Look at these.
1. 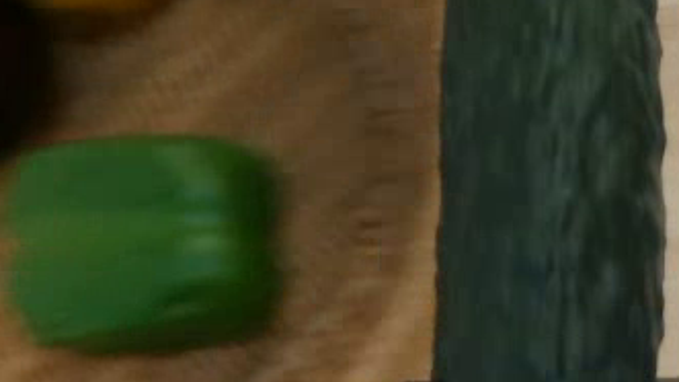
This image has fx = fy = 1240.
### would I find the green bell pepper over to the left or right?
left

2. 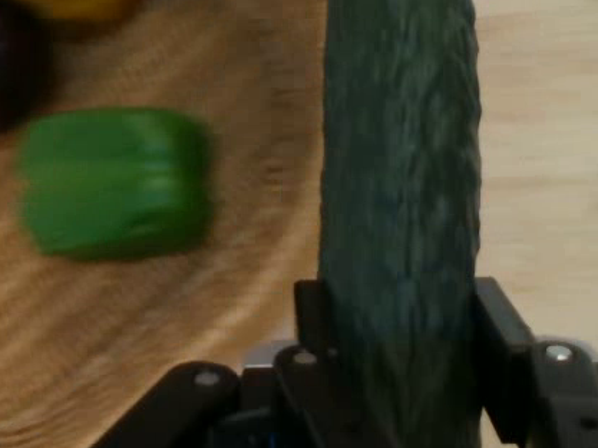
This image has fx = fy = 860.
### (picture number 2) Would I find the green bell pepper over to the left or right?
left

